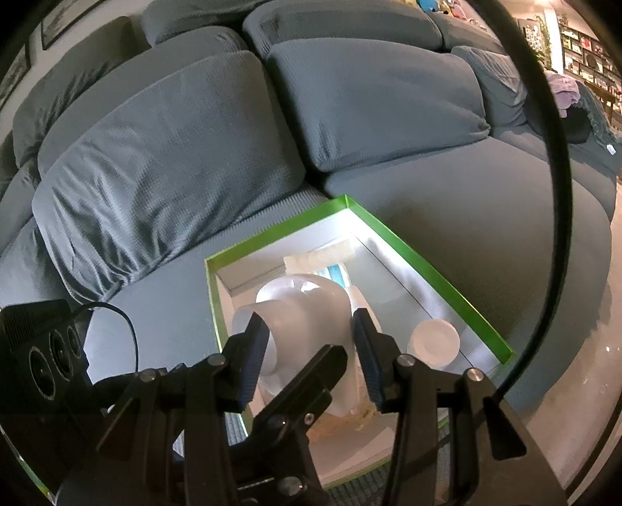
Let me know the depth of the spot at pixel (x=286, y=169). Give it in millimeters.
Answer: 439 millimeters.
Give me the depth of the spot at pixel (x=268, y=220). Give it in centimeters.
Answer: 43.3 centimeters.
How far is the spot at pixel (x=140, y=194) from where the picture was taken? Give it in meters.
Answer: 0.341 meters.
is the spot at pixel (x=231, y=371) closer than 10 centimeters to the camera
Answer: Yes.
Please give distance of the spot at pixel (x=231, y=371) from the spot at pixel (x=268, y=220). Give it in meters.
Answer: 0.378 meters.
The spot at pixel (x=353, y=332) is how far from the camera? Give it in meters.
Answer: 0.109 meters.
